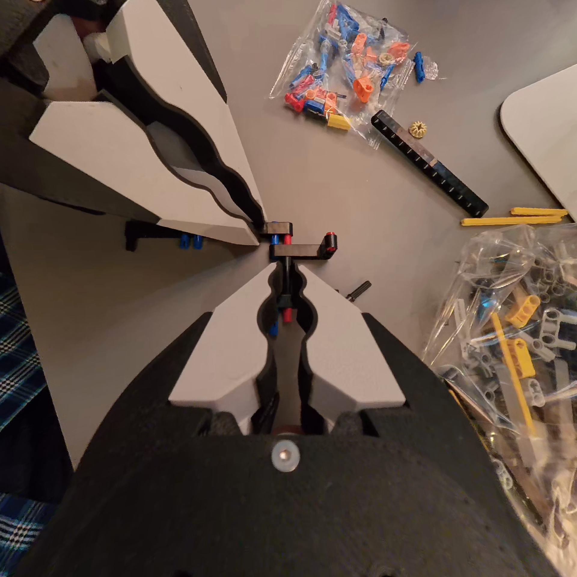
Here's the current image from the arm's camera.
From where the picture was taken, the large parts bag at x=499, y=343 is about 5.8 inches away.
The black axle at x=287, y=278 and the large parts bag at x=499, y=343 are 5.4 inches apart.
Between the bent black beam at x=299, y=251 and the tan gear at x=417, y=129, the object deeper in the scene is the tan gear.
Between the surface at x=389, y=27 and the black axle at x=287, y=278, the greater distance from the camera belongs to the surface at x=389, y=27.
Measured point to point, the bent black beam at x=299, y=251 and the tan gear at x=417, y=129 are 5.2 inches apart.
